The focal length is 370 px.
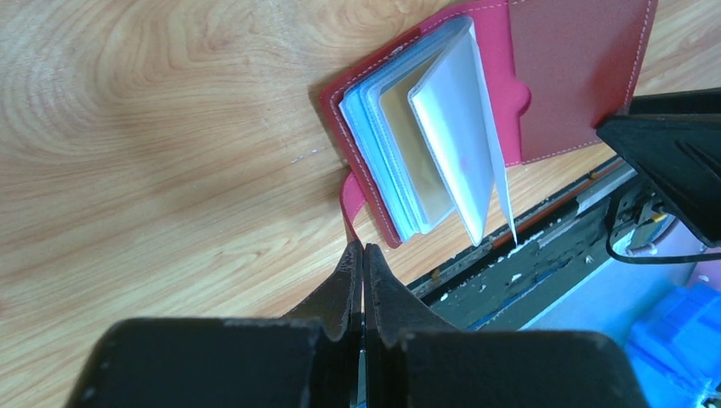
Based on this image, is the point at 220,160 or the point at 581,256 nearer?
the point at 220,160

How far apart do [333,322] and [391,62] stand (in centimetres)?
11.9

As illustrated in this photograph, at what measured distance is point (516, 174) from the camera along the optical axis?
0.255 m

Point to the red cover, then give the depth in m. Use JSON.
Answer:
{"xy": [578, 76], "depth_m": 0.186}

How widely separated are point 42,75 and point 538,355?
14.6 cm

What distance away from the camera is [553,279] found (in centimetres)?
35.9

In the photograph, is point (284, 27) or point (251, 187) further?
point (251, 187)

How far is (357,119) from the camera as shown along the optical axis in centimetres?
15.3

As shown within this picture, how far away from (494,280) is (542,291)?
0.288 feet

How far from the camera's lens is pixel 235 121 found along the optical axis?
14.3cm

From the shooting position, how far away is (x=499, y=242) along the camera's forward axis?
0.963 feet

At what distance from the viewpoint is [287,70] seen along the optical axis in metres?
0.144

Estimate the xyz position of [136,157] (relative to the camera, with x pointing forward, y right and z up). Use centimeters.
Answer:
(13.1, -8.3, 1.8)

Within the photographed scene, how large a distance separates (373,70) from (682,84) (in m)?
0.327

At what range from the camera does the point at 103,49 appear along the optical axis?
113mm

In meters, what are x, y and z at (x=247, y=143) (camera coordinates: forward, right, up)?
(0.149, -0.049, 0.026)

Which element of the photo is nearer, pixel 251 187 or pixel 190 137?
pixel 190 137

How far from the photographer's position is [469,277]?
0.944 ft

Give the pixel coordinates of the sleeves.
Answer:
(426,144)
